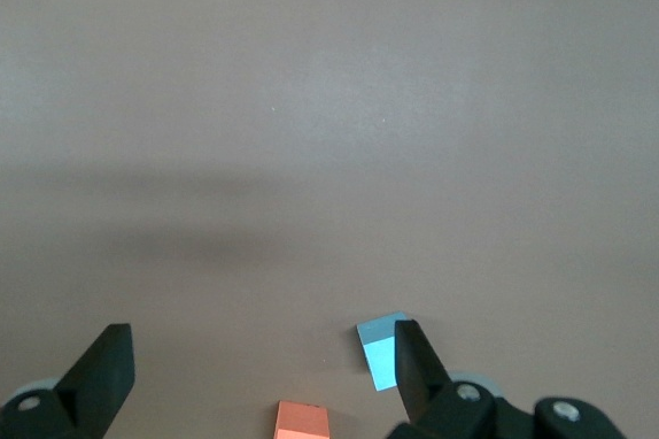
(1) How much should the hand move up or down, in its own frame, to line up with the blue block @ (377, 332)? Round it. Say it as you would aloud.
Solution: Down eighteen centimetres.
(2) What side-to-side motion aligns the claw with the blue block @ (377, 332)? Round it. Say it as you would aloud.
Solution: Right eleven centimetres.
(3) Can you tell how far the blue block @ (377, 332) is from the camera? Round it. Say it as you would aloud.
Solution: Fifty-three centimetres.
